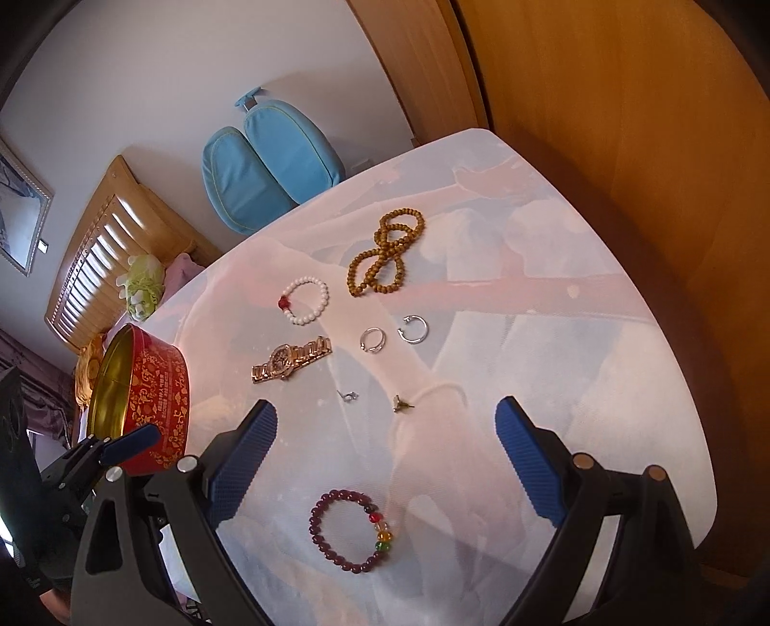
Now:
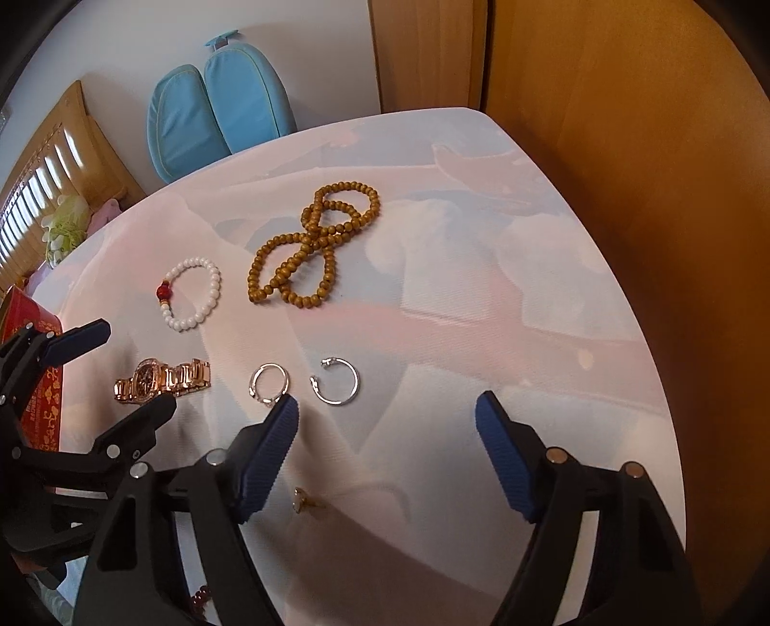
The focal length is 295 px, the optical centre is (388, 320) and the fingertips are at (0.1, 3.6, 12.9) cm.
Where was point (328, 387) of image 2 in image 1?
[409, 333]
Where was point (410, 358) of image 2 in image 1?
[457, 308]
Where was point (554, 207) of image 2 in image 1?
[544, 194]
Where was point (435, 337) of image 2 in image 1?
[470, 294]
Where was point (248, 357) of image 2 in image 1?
[356, 328]
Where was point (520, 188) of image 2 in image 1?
[518, 185]
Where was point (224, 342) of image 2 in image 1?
[337, 323]
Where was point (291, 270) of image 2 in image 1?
[375, 271]
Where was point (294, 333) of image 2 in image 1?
[384, 308]
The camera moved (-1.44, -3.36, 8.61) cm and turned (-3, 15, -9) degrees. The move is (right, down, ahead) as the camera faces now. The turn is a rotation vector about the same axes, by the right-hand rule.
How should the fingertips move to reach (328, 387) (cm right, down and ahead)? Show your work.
Same point in image 1: (409, 333)
Lens distortion: small
Without the rotation = (409, 333) rotated by (3, -15, 9) degrees = (330, 315)
Shift in y = 315 - 387 = -72 px
Pixels from centre = 315 - 320 = -5 px
Depth = (focal length * move down - pixels from centre * move ahead) / shift = (295 * (-3.36) - (-5) * 8.61) / (-72) = (-991.2 - (-43.05)) / (-72) = -948.15 / (-72) = 13.2 cm
Right of the camera ~ -2.8 cm
Down from the camera ~ 3.1 cm
From the fingertips = (right, down, depth) - fingertips = (-2.8, 3.1, 13.2) - (0.1, 3.6, 12.9) = (-2.9, -0.5, 0.3) cm
If I closed now, would that point be between the fingertips? maybe
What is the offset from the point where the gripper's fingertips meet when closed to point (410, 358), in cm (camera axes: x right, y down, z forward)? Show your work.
Same point in image 1: (457, 308)
Lens distortion: small
Without the rotation = (457, 308) rotated by (3, -15, 9) degrees = (381, 298)
Shift in y = 298 - 358 = -60 px
Pixels from centre = 298 - 320 = -22 px
Depth = (focal length * move down - pixels from centre * move ahead) / shift = (295 * (-3.36) - (-22) * 8.61) / (-60) = (-991.2 - (-189.42)) / (-60) = -801.78 / (-60) = 13.4 cm
Right of the camera = (x - centre x) * depth / focal length = (410 - 388) * 13.4 / 295 = 1.0 cm
Down from the camera = (y - centre y) * depth / focal length = (358 - 320) * 13.4 / 295 = 1.7 cm
From the fingertips = (right, down, depth) - fingertips = (1.0, 1.7, 13.4) - (0.1, 3.6, 12.9) = (0.9, -1.9, 0.5) cm
If I closed now, would that point be between the fingertips? maybe
